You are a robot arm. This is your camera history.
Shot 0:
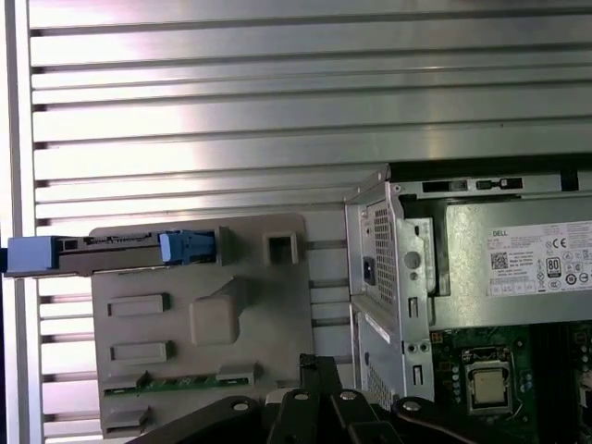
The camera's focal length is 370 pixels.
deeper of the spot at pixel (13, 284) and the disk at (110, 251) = The spot at pixel (13, 284).
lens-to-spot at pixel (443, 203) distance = 8 inches.
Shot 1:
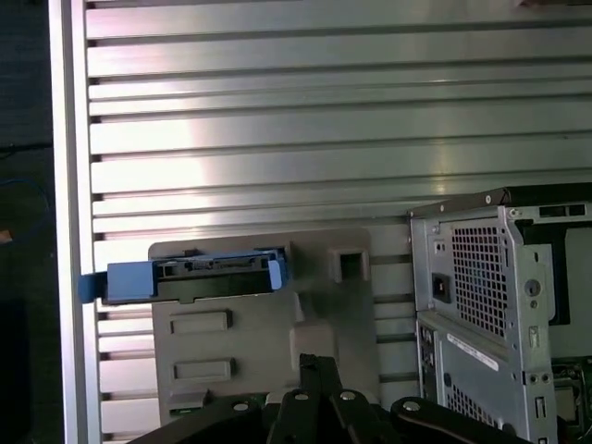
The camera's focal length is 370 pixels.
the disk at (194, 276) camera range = 8 inches.
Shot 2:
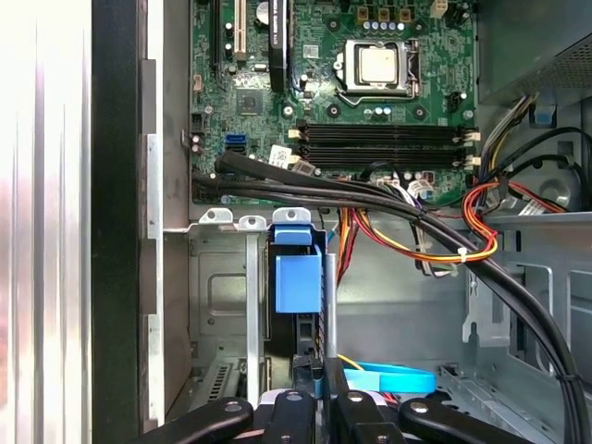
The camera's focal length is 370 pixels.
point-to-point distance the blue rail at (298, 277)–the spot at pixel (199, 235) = 7 inches.
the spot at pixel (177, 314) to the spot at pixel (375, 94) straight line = 9 inches.
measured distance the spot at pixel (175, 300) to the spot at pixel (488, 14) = 14 inches.
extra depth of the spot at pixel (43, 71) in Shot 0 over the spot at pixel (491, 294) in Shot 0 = 6 inches.
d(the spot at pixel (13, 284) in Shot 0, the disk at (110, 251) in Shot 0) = 9 inches.
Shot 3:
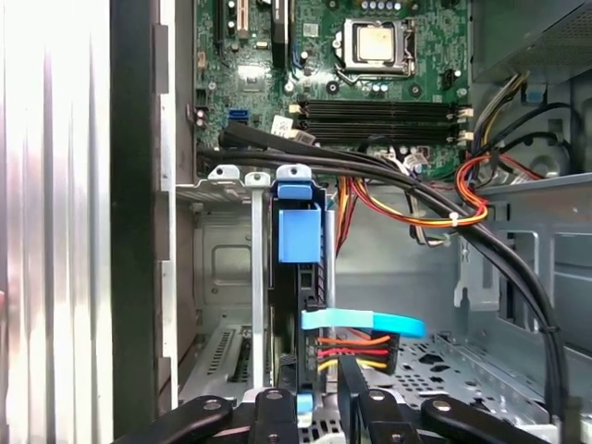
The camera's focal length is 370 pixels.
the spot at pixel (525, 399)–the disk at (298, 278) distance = 6 inches.
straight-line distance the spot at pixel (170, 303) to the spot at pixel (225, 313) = 7 inches.
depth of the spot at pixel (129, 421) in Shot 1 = 14 inches.
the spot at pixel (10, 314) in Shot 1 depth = 45 inches.
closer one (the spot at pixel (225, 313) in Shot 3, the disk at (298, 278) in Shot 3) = The disk at (298, 278) in Shot 3.
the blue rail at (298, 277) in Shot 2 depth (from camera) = 7 inches.
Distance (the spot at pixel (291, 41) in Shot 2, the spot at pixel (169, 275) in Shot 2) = 7 inches.
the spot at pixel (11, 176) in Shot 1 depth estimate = 46 inches.
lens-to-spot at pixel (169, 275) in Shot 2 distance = 10 inches.
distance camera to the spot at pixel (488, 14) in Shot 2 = 12 inches.
